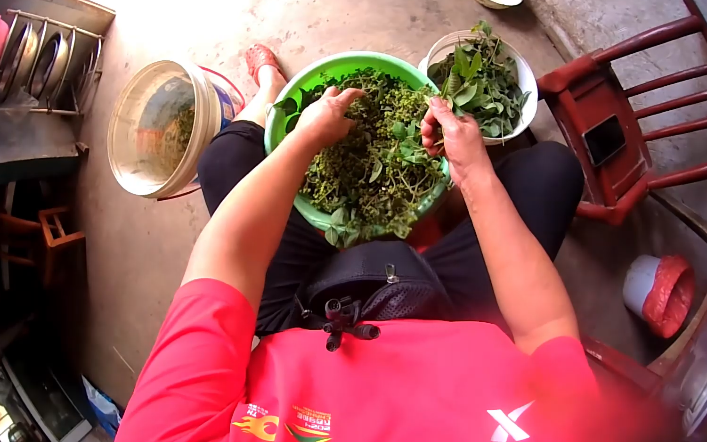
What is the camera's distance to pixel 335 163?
503 mm

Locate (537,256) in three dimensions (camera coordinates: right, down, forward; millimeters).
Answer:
(219, 38, 291)

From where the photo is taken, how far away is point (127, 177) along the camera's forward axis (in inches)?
20.91

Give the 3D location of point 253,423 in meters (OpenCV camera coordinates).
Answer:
(-0.066, 0.132, 0.147)

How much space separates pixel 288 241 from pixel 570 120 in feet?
2.083

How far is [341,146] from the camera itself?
50.6 cm

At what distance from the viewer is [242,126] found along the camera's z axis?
1.565 ft

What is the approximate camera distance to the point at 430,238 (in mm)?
645

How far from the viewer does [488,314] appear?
35.1 centimetres

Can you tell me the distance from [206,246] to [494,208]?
1.056ft

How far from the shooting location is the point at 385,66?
0.482 m

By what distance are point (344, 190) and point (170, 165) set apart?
0.554 meters

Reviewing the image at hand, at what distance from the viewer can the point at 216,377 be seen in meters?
0.160

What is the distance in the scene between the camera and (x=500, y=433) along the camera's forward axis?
146mm

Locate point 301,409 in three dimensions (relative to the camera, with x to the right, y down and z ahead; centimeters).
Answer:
(-3.5, 12.5, 16.1)

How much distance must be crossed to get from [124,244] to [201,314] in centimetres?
105.2
